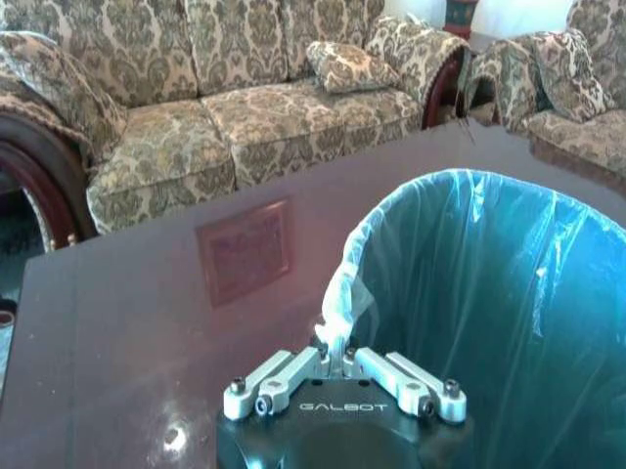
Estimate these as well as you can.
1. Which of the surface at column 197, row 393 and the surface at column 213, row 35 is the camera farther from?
the surface at column 213, row 35
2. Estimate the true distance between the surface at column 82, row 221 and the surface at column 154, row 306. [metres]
0.73 meters
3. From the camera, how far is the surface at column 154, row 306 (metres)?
0.68 meters
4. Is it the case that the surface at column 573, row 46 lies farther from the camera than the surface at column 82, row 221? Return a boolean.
true
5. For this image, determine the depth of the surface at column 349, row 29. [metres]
2.02 meters
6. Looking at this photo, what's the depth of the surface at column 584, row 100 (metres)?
1.61 meters
